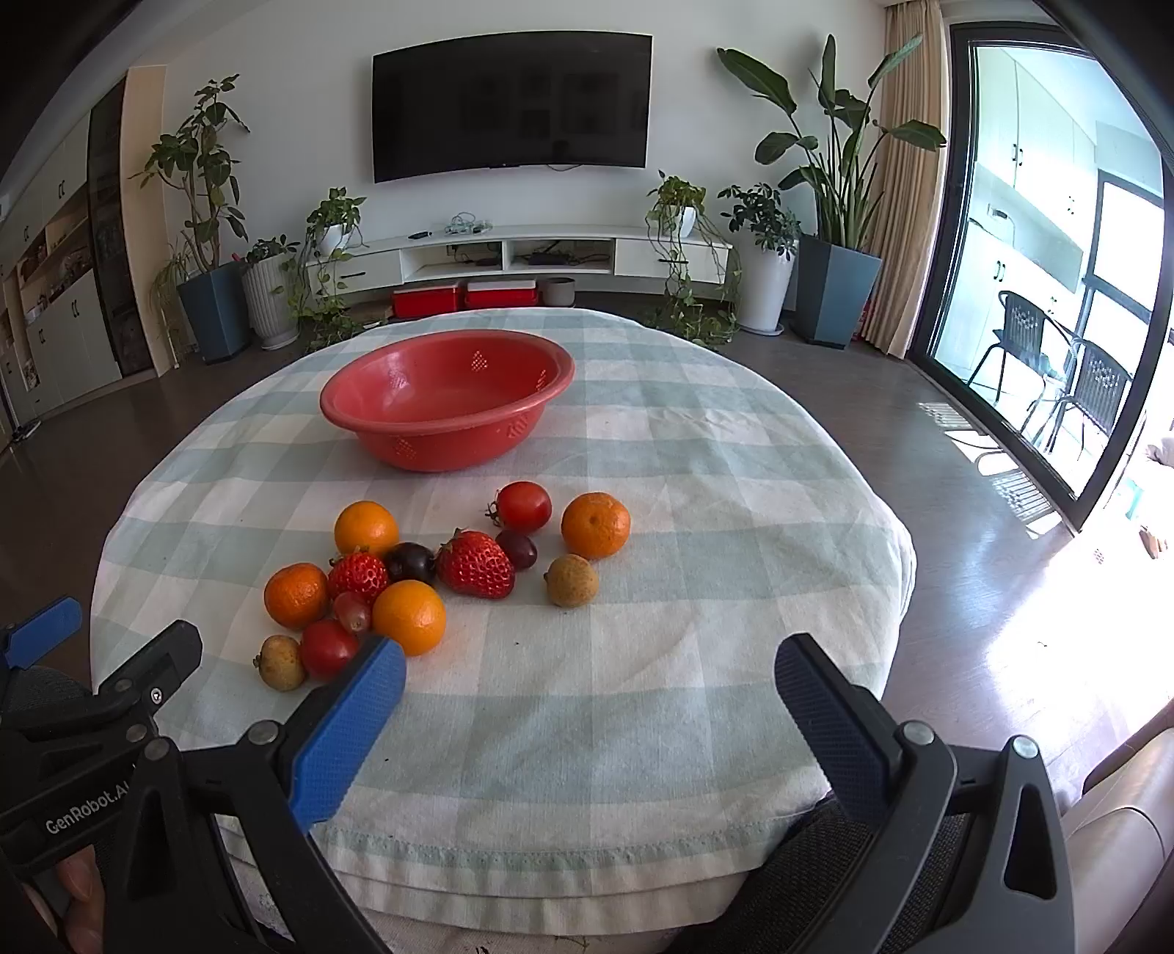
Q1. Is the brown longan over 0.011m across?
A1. yes

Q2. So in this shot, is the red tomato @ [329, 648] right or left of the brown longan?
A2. left

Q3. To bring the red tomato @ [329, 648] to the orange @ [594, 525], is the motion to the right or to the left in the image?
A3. right

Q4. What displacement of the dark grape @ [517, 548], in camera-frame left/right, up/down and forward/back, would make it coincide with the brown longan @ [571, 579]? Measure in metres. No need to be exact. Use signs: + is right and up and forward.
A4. (+0.03, -0.01, -0.02)

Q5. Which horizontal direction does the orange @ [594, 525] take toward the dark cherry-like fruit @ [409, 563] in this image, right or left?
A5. left

